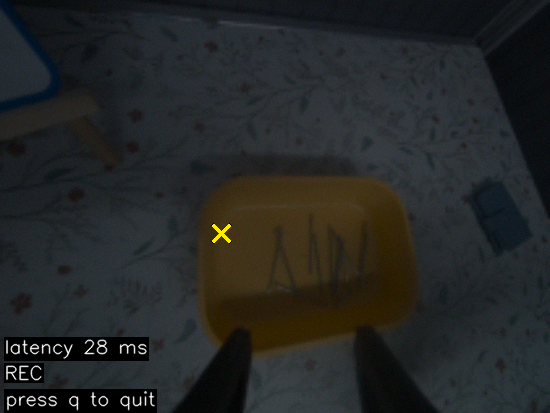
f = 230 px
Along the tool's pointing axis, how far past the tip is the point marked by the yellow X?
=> Approximately 17.6 centimetres.
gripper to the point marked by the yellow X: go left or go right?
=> left
